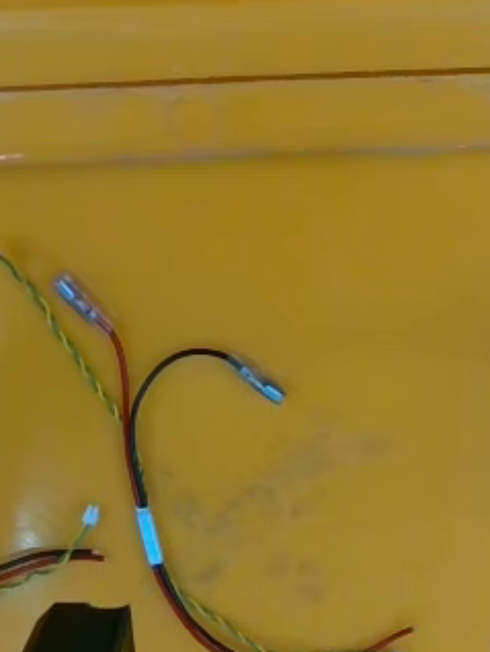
(1) Range to the spot at pixel (x=152, y=415)?
Solution: 0.267m
(2) What depth does the camera see the spot at pixel (x=267, y=308) at?
Solution: 0.251m
(3) Say how much deeper the spot at pixel (x=228, y=275) sits than the spot at pixel (x=236, y=103).
Solution: 0.085m
(4) From this vantage point, how far off is the spot at pixel (x=312, y=478)?
Solution: 0.277m
